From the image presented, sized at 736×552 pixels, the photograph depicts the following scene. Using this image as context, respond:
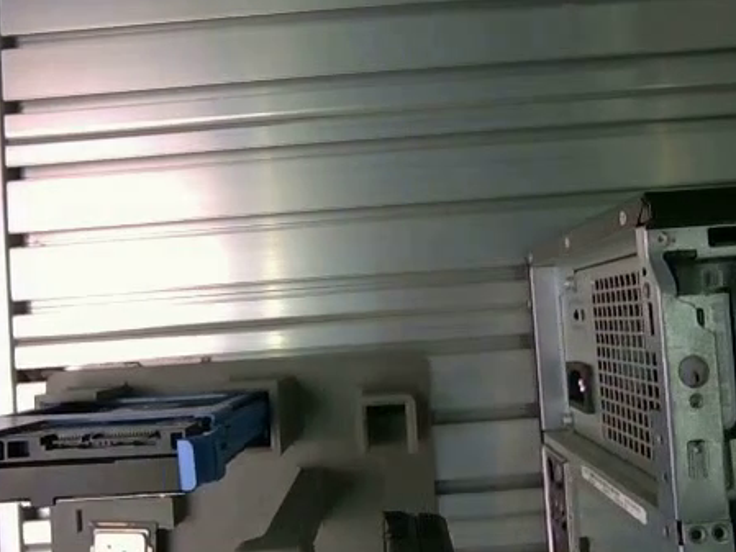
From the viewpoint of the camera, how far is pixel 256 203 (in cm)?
37.9

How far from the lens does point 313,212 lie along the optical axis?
1.240 ft

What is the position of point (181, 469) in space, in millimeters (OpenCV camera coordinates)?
(-60, 62, 206)

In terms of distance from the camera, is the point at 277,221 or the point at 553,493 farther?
the point at 277,221

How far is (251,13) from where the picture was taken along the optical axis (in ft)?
1.269

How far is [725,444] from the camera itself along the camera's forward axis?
207 millimetres

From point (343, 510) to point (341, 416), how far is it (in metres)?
0.052

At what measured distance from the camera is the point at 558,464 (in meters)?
0.329

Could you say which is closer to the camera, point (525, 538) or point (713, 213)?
point (713, 213)

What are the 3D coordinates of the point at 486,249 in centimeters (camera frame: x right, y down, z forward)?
(6.8, -1.5, 37.4)

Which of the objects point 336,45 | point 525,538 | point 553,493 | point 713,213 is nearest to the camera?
point 713,213

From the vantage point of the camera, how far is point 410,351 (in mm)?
369

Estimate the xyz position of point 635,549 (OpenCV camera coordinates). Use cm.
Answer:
(9.7, 9.9, 23.0)

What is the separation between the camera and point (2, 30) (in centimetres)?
38.9

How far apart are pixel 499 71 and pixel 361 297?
0.155 m

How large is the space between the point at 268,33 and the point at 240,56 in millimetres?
21

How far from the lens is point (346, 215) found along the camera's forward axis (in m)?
0.377

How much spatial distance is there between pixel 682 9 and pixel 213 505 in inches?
15.54

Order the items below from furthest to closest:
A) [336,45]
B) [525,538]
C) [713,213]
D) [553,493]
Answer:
[336,45] > [525,538] > [553,493] > [713,213]

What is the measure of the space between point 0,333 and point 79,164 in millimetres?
109

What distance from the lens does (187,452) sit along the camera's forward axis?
20.6 centimetres

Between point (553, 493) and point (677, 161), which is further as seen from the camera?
point (677, 161)

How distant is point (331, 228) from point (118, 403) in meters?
0.149
